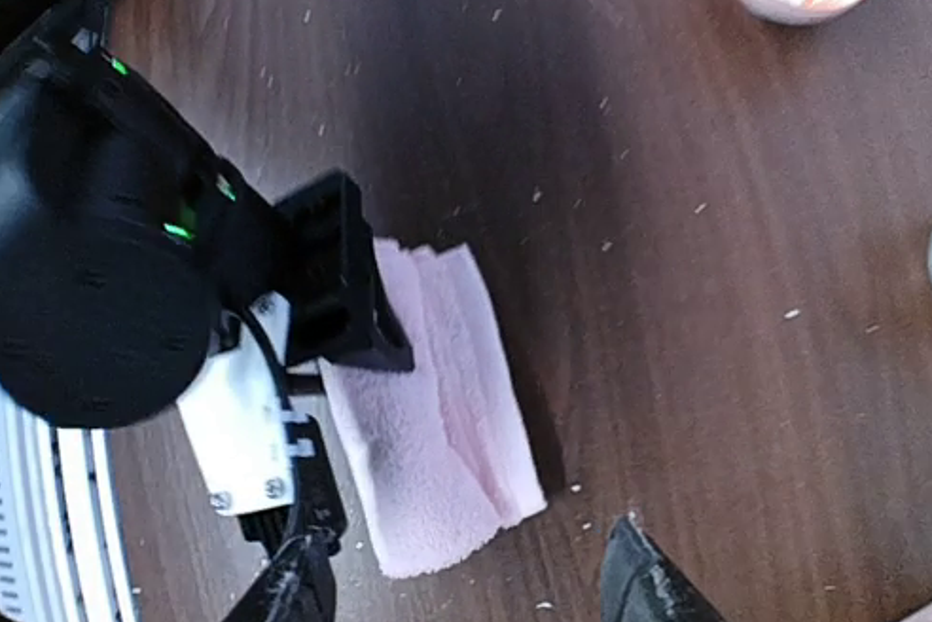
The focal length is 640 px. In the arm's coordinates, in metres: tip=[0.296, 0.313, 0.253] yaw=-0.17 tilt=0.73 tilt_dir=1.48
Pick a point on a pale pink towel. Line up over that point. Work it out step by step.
Pale pink towel: pixel (434, 439)
Going straight down, the gripper lands at: (501, 472)
Error right in the picture ≈ -0.033 m
Error up in the picture ≈ 0.019 m
Picture right, in the arm's axes = (cos(yaw), sin(yaw)) = (cos(-0.17), sin(-0.17)) = (0.986, -0.169)
Picture up, in the arm's axes = (-sin(yaw), cos(yaw)) = (0.169, 0.986)
Move = error right · picture right + error up · picture up = -0.033 · (0.986, -0.169) + 0.019 · (0.169, 0.986) = (-0.029, 0.024) m
Goal = tip + move = (0.296, 0.313) + (-0.029, 0.024) = (0.267, 0.337) m
Length of the move = √((-0.029)² + 0.024²) = 0.038 m
Lined up already (within 0.02 m)? 0.038 ≥ 0.02, so no
